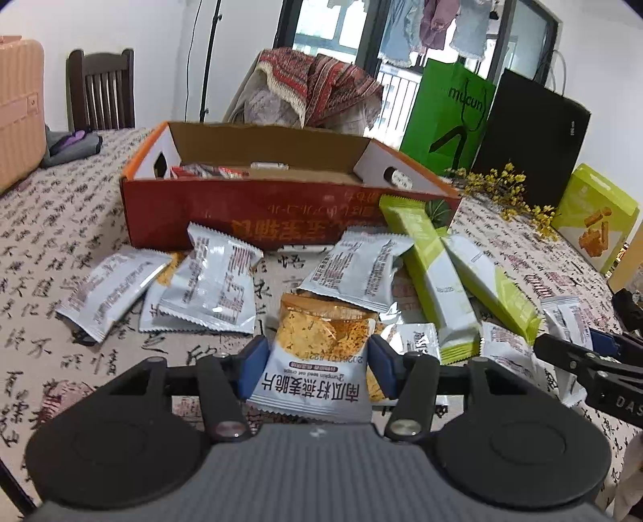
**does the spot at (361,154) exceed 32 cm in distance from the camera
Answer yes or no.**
Yes

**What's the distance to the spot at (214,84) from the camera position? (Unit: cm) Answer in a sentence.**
The distance from the camera to the spot at (214,84) is 139.6 cm.

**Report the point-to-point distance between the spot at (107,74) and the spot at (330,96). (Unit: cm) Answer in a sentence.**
The actual distance between the spot at (107,74) and the spot at (330,96) is close to 82.8 cm.

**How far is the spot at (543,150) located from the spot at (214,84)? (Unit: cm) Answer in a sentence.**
The spot at (214,84) lies at a distance from the spot at (543,150) of about 161.2 cm.

